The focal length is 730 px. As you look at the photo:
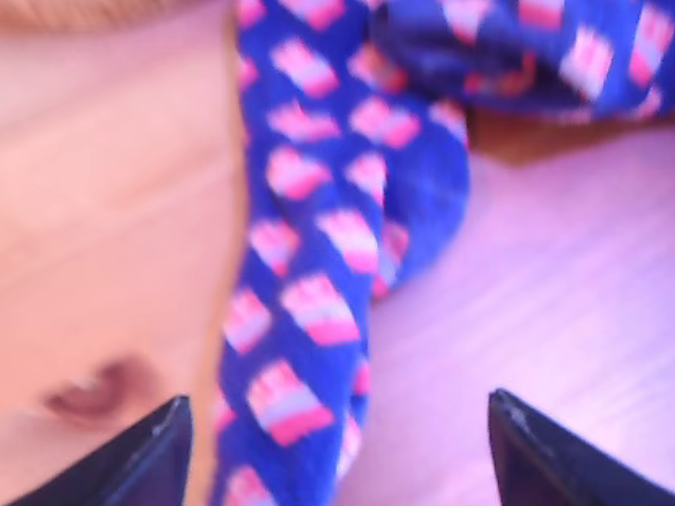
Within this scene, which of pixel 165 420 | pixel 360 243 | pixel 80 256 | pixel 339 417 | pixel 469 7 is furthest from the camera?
pixel 80 256

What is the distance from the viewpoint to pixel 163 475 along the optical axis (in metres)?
0.112

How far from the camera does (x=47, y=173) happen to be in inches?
10.73

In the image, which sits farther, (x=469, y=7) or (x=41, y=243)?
(x=41, y=243)

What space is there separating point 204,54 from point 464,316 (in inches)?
5.65

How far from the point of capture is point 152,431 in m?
0.113

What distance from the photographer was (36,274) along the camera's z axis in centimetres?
25.9

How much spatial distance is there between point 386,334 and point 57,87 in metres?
0.160

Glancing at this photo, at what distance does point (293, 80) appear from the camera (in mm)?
262

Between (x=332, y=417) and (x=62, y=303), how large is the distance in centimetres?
12.4

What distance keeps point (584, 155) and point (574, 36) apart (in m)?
0.061

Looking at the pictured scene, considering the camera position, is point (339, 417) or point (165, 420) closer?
point (165, 420)

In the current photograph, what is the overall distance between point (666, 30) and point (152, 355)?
20.4 centimetres

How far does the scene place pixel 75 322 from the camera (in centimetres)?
25.3

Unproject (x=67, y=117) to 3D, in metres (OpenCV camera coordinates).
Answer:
(-0.104, -0.052, 0.280)

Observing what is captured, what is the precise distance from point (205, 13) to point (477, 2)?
0.376ft

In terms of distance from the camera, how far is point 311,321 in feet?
0.645

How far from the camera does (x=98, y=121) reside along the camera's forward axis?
28.0cm

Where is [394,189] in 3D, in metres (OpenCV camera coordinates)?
(0.019, -0.021, 0.245)

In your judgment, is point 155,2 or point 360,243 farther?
point 155,2

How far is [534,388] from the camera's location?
248mm

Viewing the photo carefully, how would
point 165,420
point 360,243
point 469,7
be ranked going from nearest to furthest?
1. point 165,420
2. point 360,243
3. point 469,7

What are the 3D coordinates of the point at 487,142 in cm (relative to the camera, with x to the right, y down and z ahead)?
(5.6, -4.1, 27.8)
